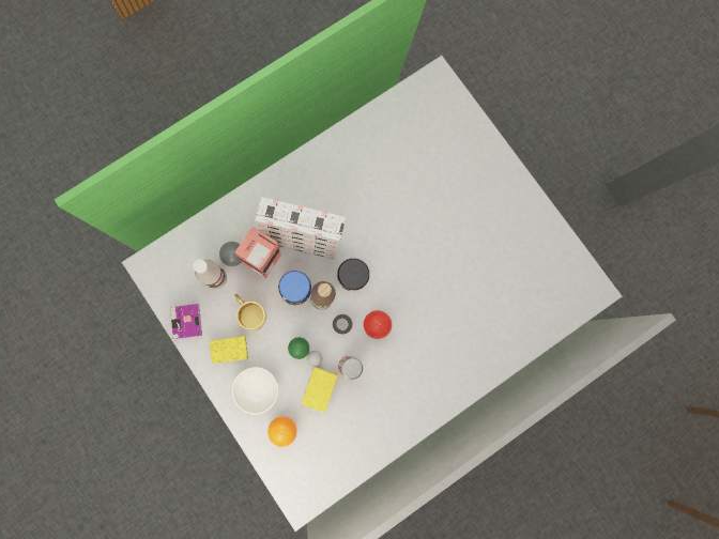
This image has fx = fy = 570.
Tell me the distance between the box at x=300, y=227 and the bottle at x=322, y=295.
(A) 0.3 ft (B) 0.5 ft (C) 0.1 ft
(B) 0.5 ft
Determine whether the surface at x=229, y=444 or the surface at x=467, y=17 is closer to the camera.
(A) the surface at x=467, y=17 (B) the surface at x=229, y=444
(B) the surface at x=229, y=444
From the camera, how far is the box at x=300, y=227?
(A) 6.0 ft (B) 4.1 ft (C) 13.2 ft (D) 8.9 ft
(B) 4.1 ft
